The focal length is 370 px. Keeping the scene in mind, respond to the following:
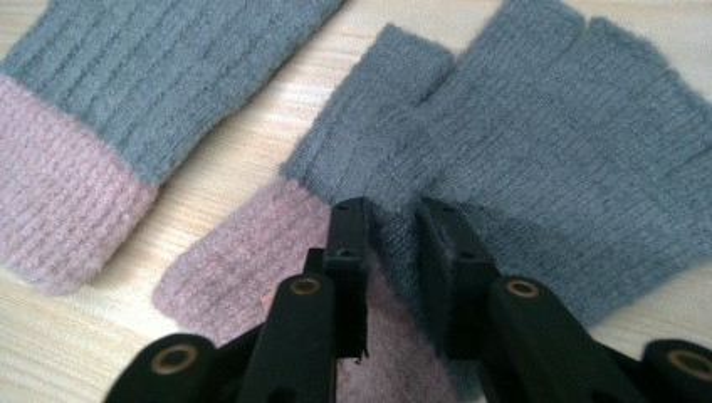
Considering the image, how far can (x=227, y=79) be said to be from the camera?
0.123 m

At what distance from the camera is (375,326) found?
0.083m

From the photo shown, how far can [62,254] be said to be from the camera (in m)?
0.119

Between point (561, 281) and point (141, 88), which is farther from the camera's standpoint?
point (141, 88)

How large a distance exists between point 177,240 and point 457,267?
105mm

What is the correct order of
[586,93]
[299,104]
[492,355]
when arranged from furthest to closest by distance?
[299,104] > [586,93] > [492,355]

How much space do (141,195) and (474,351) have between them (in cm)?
11.1

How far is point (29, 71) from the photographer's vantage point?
136 millimetres

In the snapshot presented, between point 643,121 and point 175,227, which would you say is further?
point 175,227

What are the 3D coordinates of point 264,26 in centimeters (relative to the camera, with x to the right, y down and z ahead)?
(-3.1, -6.0, 12.5)

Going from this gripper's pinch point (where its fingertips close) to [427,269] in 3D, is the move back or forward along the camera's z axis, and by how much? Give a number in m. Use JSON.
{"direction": "back", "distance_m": 0.034}

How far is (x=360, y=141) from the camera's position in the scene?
96 mm

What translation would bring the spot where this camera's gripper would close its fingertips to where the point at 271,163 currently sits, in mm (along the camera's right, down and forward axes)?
(-38, -20, 14)

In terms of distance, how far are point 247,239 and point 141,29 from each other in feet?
0.292

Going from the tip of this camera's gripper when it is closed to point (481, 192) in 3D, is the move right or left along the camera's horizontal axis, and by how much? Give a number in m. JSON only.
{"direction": "right", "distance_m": 0.021}

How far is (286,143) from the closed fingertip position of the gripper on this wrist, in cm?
4.4

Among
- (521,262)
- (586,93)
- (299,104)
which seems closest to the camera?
(521,262)

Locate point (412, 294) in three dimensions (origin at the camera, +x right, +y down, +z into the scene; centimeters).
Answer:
(1.3, 2.2, 8.6)

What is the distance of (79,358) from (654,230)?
7.50 inches

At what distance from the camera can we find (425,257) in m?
0.081

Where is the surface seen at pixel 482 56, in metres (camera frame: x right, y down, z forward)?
(0.040, -0.046, 0.115)

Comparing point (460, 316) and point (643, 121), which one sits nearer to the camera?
point (460, 316)

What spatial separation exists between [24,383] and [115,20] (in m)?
0.139

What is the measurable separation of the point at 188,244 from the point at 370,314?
0.078 metres

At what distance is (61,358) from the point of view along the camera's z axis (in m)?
0.133

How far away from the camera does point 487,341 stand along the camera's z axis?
0.213ft

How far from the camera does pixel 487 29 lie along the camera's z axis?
4.51 inches
